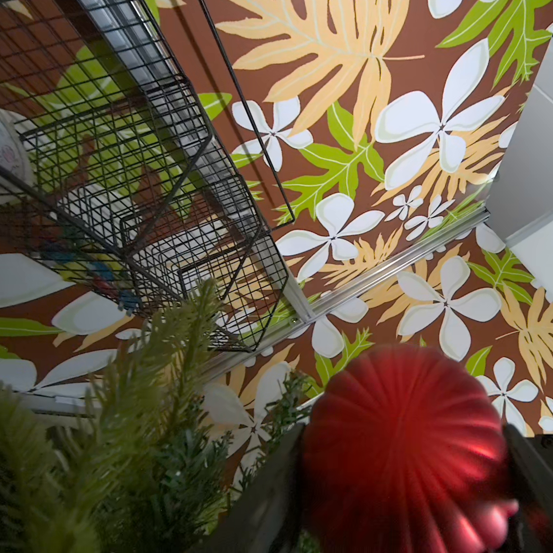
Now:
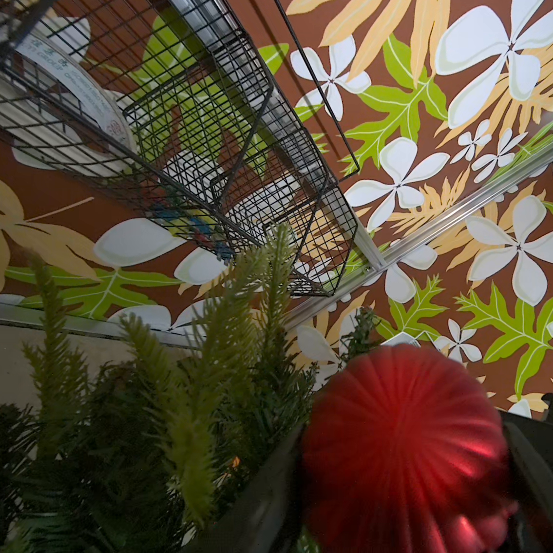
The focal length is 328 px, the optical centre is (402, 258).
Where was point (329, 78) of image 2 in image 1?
[271, 131]
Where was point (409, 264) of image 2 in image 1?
[338, 316]
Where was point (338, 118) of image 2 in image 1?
[277, 168]
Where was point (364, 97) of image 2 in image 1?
[305, 153]
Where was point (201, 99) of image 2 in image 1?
[126, 136]
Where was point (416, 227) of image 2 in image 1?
[348, 279]
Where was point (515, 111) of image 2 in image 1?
[444, 180]
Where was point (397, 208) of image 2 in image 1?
[330, 260]
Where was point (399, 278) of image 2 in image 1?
[327, 331]
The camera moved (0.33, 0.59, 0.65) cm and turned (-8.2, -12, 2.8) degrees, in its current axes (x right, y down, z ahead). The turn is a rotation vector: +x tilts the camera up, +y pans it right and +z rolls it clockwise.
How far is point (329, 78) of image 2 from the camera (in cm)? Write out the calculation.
Same point in image 1: (271, 131)
Lens distortion: small, but non-square pixels can throw off triangulation
Depth ≈ 38.8 cm
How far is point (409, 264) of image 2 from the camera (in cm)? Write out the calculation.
Same point in image 1: (338, 316)
Lens distortion: small
Corrected for the turn = (338, 316) rotated by (8.2, 12, -2.8) degrees = (410, 269)
Disparity in y = 269 − 264 = 5 px, too small to triangulate
Depth ≈ 83.7 cm
